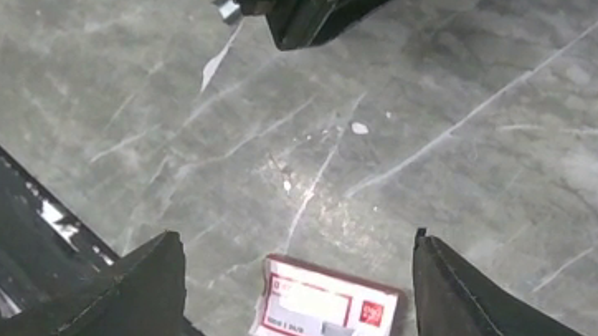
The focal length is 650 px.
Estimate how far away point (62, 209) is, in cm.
37.2
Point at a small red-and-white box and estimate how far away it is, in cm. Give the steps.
Pixel: (329, 316)
Opposite edges: (262, 298), (391, 335)
Size in pixels = √((391 - 262)² + (335 - 298)²) = 134 px
True size ≈ 6.4 cm
Depth = focal length × true size / size in pixels = 650 × 6.4 / 134 = 31.0 cm
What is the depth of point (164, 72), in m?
0.348
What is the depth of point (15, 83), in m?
0.388
